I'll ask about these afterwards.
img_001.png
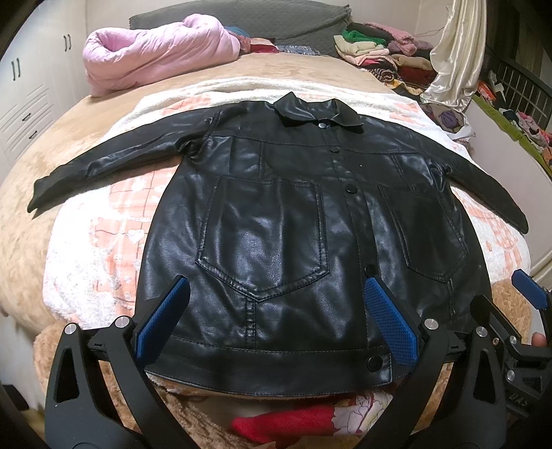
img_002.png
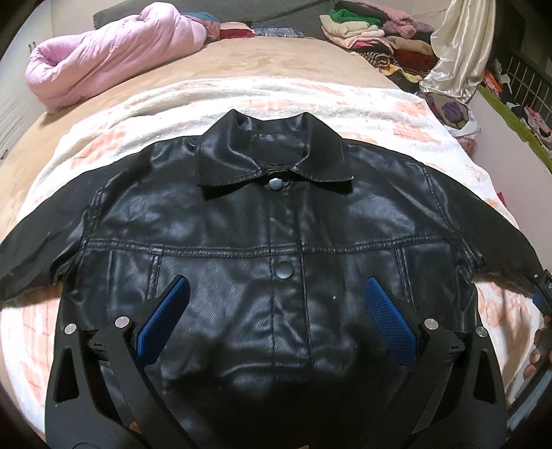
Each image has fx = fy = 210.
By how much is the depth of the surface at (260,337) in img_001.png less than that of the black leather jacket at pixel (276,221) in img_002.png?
37 millimeters
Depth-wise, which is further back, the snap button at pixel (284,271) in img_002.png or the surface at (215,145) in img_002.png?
The surface at (215,145) in img_002.png
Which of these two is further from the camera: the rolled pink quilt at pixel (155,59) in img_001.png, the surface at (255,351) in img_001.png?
The rolled pink quilt at pixel (155,59) in img_001.png
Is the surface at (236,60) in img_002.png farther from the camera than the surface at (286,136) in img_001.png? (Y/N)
Y
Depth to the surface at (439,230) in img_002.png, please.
200 millimeters
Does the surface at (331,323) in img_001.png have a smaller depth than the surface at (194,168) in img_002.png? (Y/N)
Y
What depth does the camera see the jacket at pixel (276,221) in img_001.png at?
242 millimeters
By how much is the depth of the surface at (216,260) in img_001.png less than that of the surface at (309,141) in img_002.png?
50 millimeters
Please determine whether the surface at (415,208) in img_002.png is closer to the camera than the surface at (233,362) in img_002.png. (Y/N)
N
